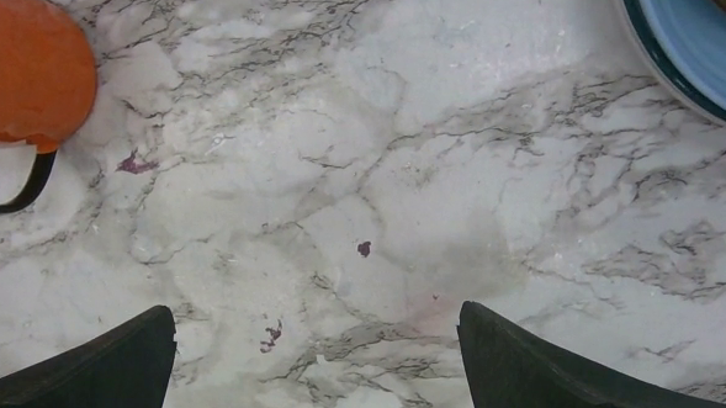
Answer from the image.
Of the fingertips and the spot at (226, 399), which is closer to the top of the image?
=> The fingertips are nearer the top of the image than the spot at (226, 399).
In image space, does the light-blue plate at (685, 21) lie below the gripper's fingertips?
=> No.
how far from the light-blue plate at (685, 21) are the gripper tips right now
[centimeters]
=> 19.9 centimeters, roughly.
